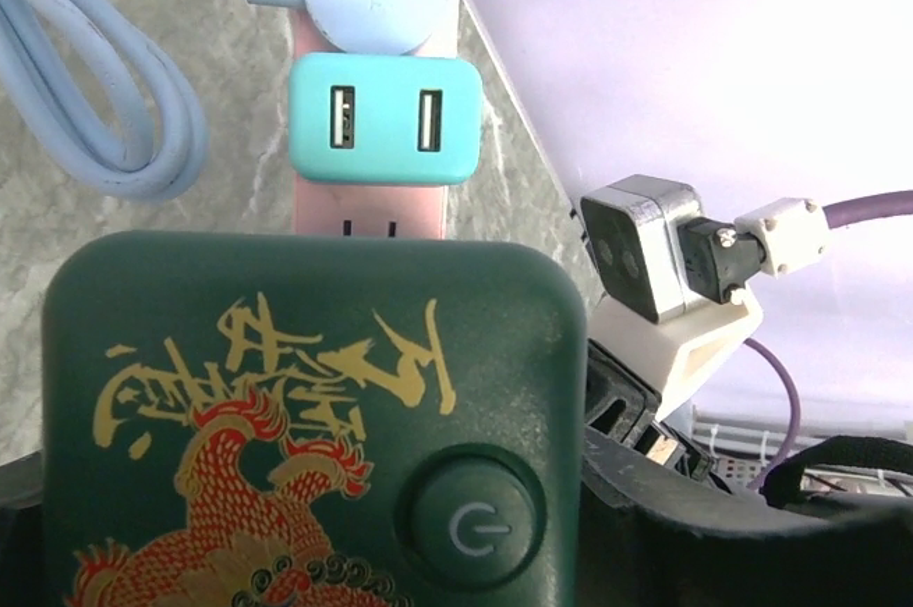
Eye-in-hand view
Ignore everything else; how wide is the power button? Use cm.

approximately 1.4 centimeters

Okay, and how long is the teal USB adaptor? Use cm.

approximately 4.0 centimeters

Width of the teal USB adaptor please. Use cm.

approximately 2.6 centimeters

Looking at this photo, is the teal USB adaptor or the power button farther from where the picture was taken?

the teal USB adaptor

